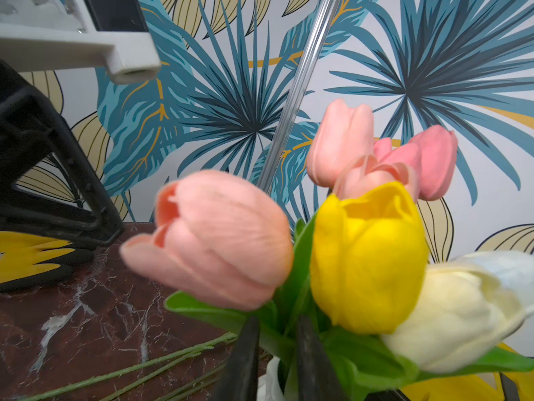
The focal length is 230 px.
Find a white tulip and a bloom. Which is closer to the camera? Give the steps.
White tulip: at (469, 312), depth ≈ 6.8 cm
Bloom: at (342, 142), depth ≈ 11.1 cm
Depths: 6.8 < 11.1
Closer to the camera: white tulip
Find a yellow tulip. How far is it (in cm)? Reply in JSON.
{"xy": [369, 247], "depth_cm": 5.5}
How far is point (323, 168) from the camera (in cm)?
11.2
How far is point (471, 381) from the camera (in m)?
0.220
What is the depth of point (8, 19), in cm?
11.8
